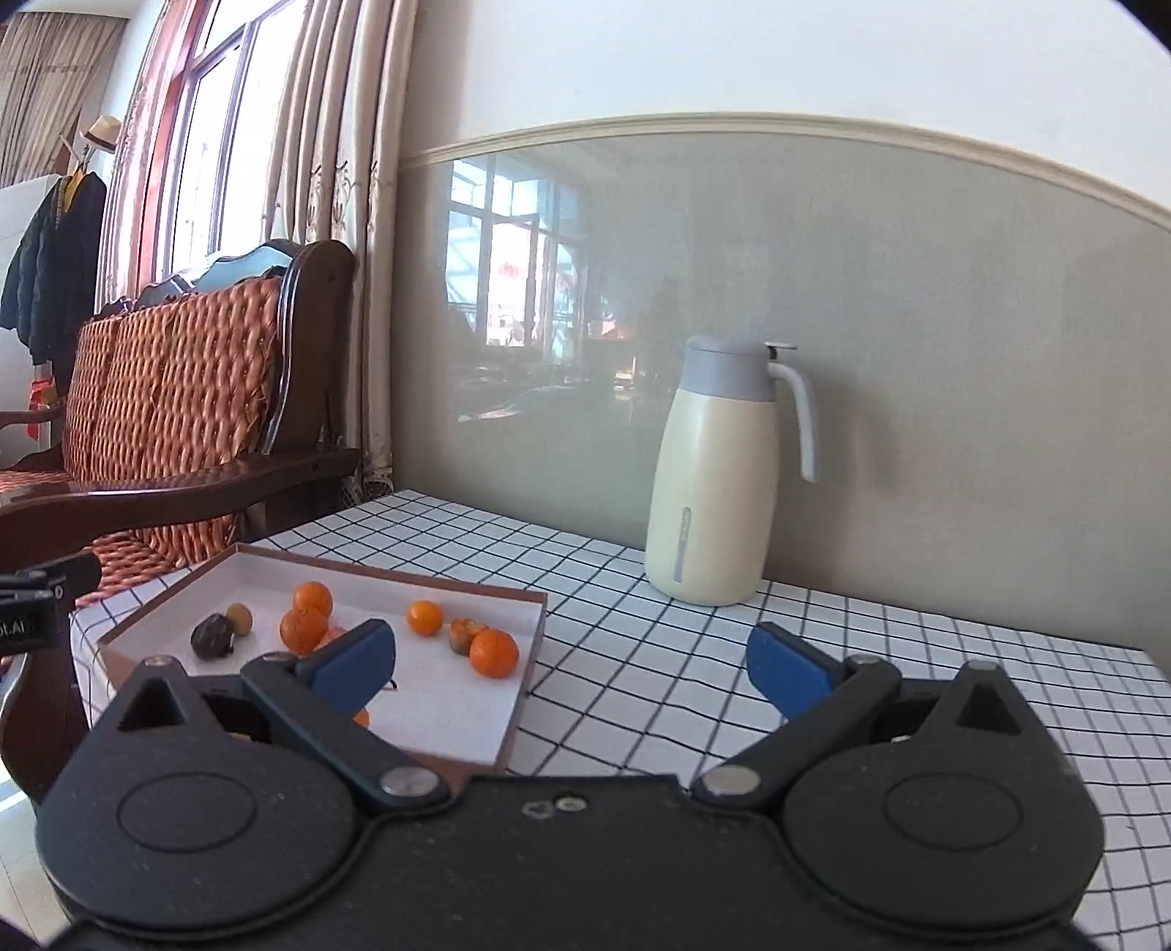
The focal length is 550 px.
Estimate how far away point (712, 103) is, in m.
0.559
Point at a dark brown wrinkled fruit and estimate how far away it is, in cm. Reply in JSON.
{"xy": [213, 632], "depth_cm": 37.1}
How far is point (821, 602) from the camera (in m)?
0.568
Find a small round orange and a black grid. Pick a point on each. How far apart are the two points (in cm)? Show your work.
Small round orange: pixel (494, 655), depth ≈ 40.8 cm
Black grid: pixel (640, 685), depth ≈ 42.3 cm
Gap across the image ≈ 11.9 cm
Depth gap = 42.3 − 40.8 = 1.5 cm
Distance = √(gap across the image² + depth gap²) = √(11.9² + 1.5²) = 12.0 cm
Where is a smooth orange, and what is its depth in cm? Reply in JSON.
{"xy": [315, 595], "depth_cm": 43.7}
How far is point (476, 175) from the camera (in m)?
0.719
